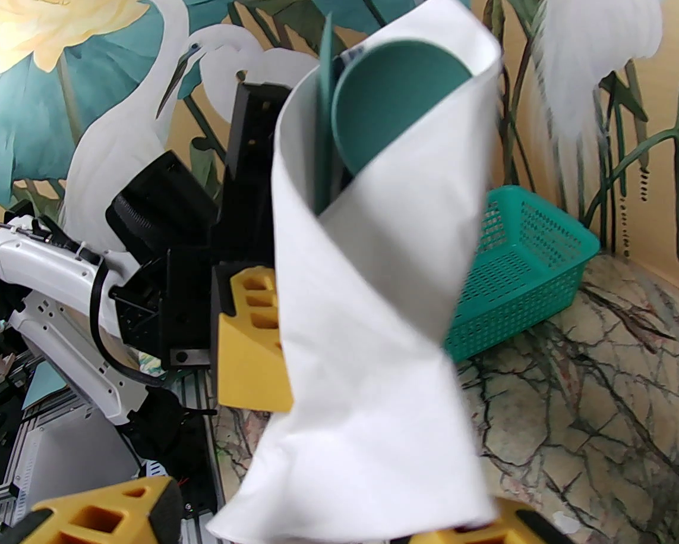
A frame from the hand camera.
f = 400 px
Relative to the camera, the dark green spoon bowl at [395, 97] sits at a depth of 0.094 m.
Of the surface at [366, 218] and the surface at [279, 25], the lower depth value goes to the surface at [366, 218].
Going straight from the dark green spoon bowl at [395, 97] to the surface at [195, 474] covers 0.555 m.
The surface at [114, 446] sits 0.580 m from the camera.
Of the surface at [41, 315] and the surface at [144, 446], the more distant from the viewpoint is the surface at [144, 446].
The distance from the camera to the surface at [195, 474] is 0.485 m.
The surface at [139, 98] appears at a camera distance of 0.569 m.
